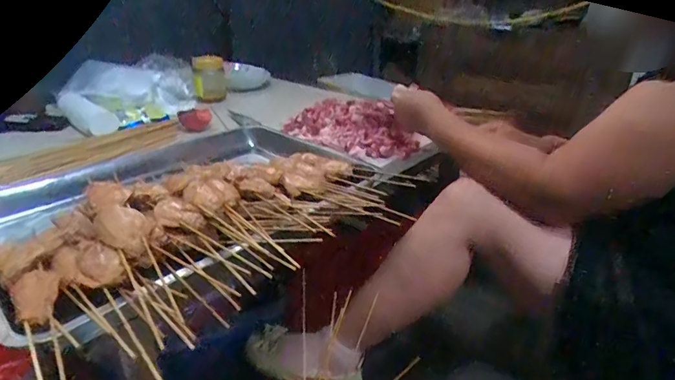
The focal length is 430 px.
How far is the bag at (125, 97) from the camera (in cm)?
95.1
